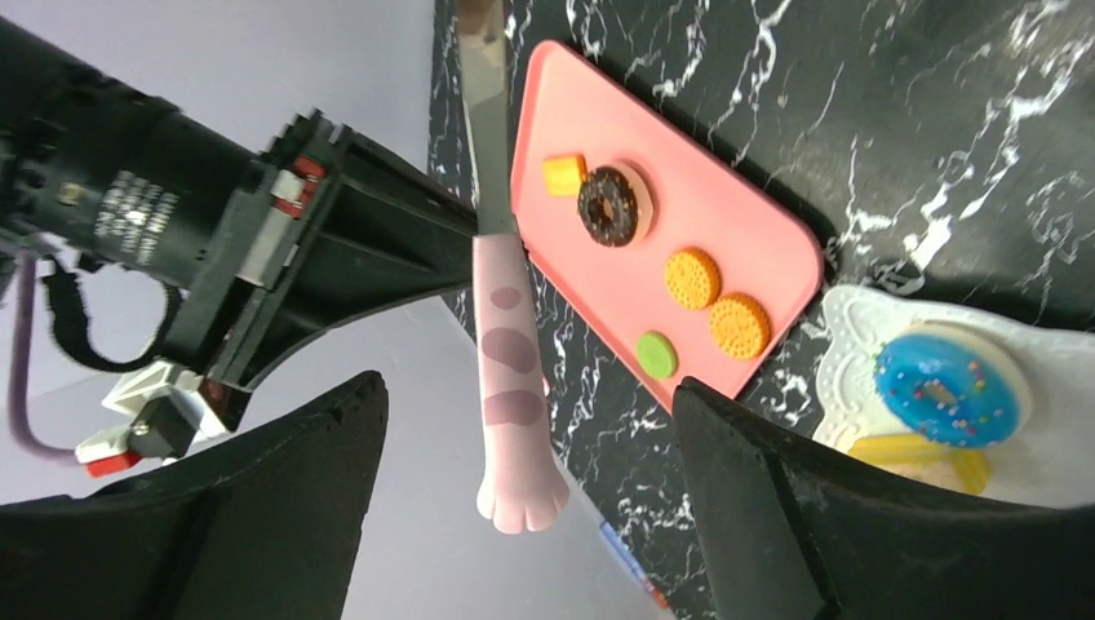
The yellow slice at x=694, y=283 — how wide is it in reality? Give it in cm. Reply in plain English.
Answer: The yellow slice at x=694, y=283 measures 4.7 cm across.
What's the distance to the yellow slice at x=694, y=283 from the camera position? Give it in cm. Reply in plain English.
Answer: The yellow slice at x=694, y=283 has a depth from the camera of 41.9 cm.
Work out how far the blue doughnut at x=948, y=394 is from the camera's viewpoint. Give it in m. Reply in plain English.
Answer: The range from the camera to the blue doughnut at x=948, y=394 is 0.277 m.
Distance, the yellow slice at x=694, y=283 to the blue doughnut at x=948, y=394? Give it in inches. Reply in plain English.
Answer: Between the yellow slice at x=694, y=283 and the blue doughnut at x=948, y=394, the distance is 7.1 in.
